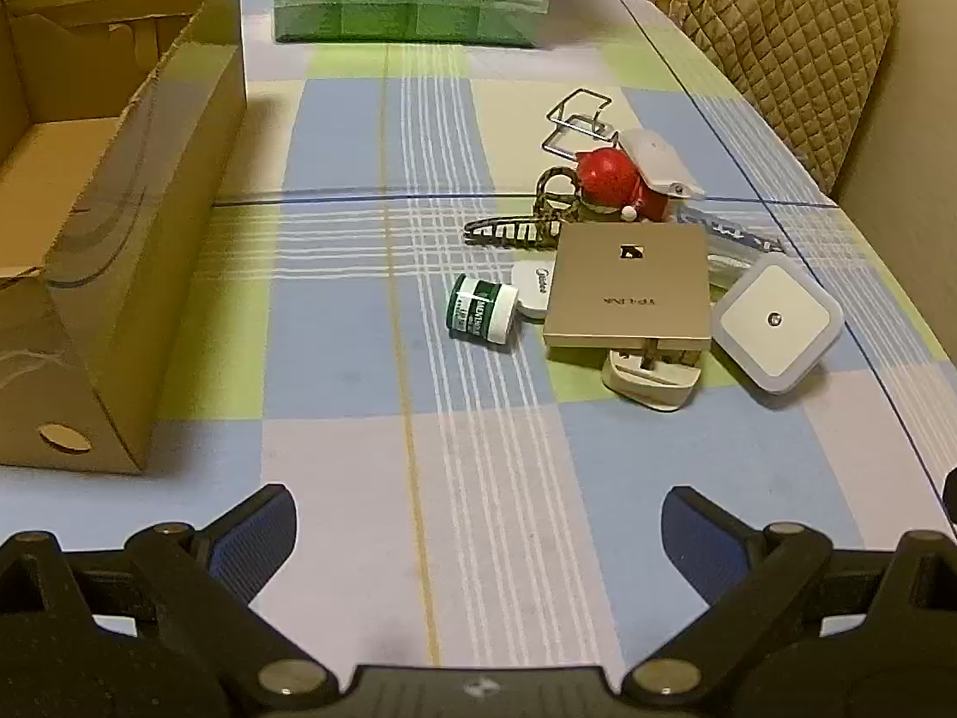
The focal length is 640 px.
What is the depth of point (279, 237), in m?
0.39
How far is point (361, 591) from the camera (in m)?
0.25
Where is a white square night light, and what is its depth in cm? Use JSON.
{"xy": [778, 317], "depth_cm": 33.1}
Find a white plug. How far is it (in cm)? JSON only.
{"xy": [653, 378], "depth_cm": 32.0}
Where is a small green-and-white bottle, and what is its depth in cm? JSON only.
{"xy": [483, 307], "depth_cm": 33.1}
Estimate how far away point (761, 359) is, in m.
0.33
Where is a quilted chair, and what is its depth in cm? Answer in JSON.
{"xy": [787, 25], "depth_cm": 76.4}
